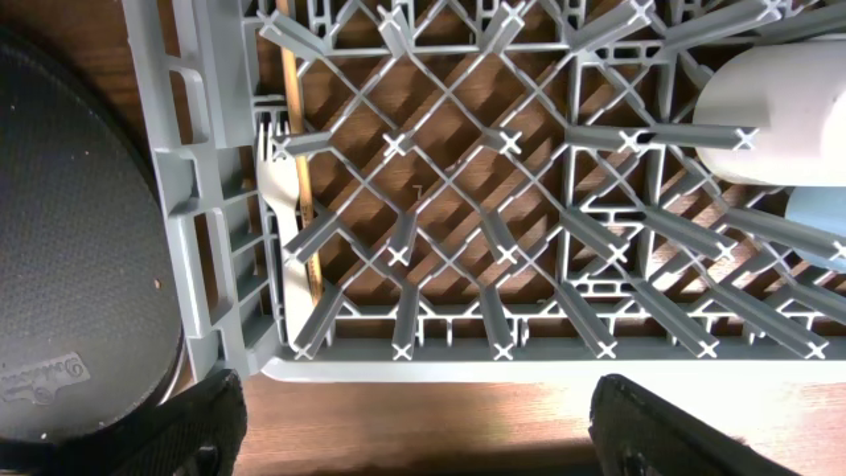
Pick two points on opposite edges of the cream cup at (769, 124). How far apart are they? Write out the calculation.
Actual size ~ 7.1 cm
Edge pixels: (769, 46), (769, 184)
Size in the image = 184 - 46 = 138 px
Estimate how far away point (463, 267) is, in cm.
29.6
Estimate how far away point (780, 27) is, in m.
0.228
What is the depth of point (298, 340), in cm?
23.1
